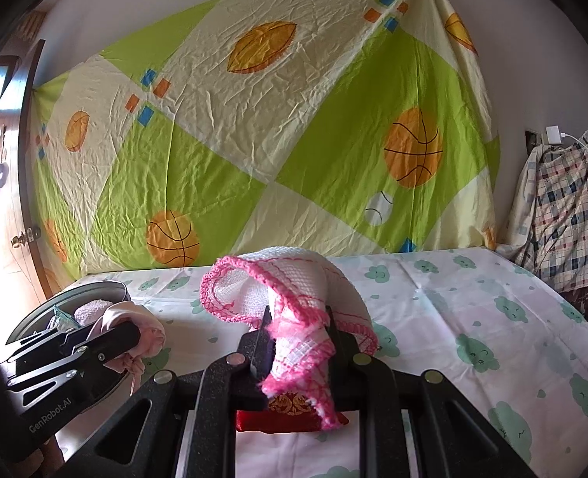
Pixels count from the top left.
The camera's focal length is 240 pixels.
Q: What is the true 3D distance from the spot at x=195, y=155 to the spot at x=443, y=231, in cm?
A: 54.5 cm
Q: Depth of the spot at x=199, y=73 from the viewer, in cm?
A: 37.8 cm
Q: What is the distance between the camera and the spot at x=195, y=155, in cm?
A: 43.1 cm
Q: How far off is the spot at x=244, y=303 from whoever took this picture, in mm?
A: 120 mm
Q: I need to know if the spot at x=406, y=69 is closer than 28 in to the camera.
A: yes
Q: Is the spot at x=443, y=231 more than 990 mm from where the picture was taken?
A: no
